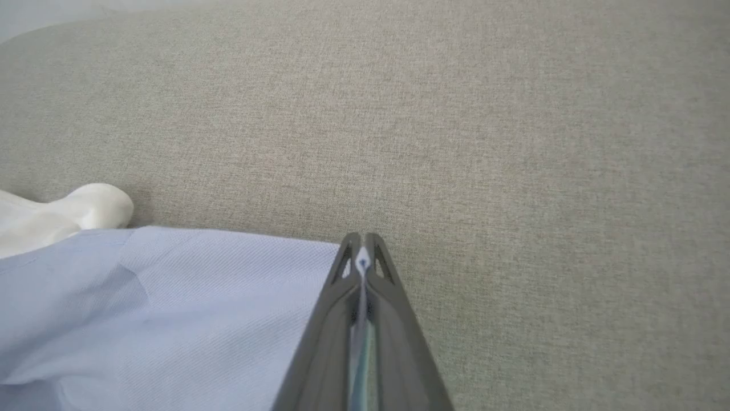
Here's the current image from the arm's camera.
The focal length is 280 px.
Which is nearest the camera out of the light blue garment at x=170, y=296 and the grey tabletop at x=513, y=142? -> light blue garment
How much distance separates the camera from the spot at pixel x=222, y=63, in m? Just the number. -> 0.247
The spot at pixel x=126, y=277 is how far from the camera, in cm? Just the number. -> 15.0
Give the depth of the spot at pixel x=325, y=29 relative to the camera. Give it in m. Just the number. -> 0.247
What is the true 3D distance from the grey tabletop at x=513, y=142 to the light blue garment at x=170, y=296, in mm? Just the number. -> 221
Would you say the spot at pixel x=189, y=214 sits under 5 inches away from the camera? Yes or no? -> No.
